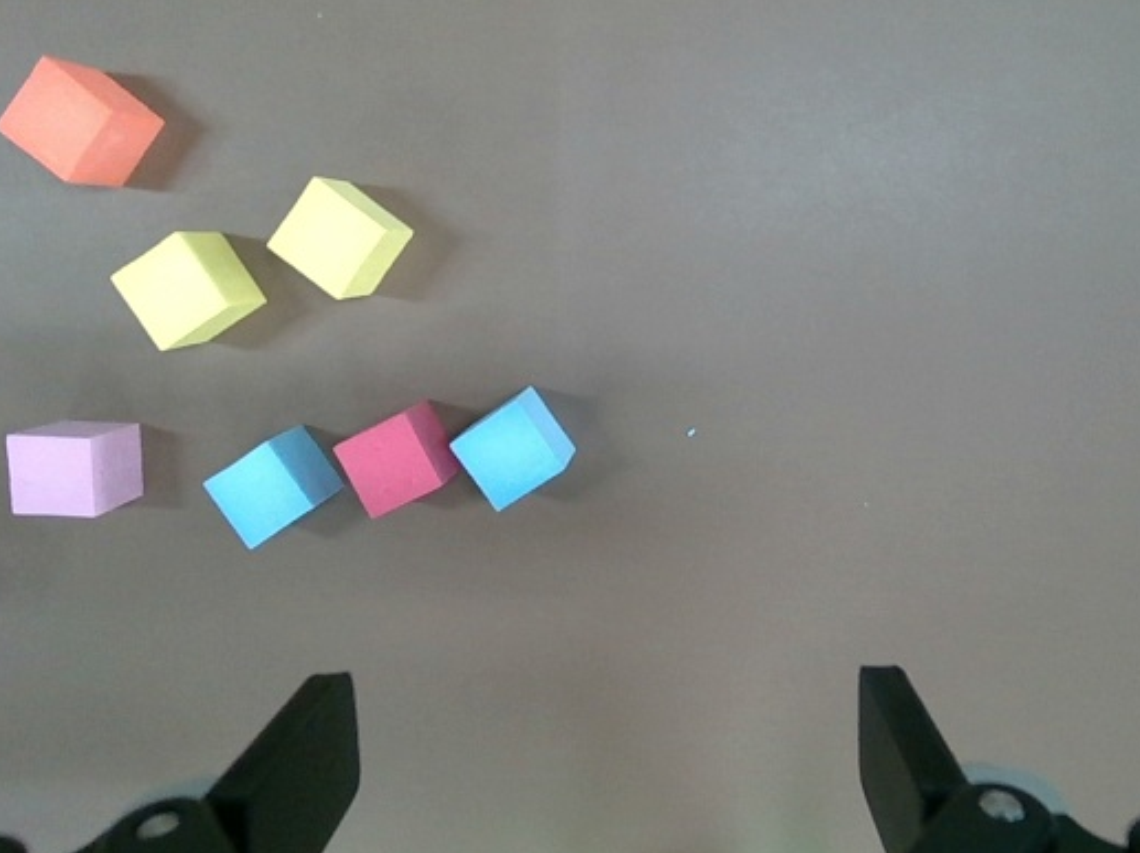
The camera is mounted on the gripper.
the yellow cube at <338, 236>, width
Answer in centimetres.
7.6 cm wide.
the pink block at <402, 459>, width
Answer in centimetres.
7.3 cm wide.
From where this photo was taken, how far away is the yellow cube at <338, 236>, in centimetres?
Looks like 58.4 cm.
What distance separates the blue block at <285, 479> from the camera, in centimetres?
The camera is 61.2 cm from the blue block at <285, 479>.
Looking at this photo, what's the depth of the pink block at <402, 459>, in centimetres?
It's roughly 60.7 cm from the lens.
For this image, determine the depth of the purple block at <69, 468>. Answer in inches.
It's about 24.1 in away.
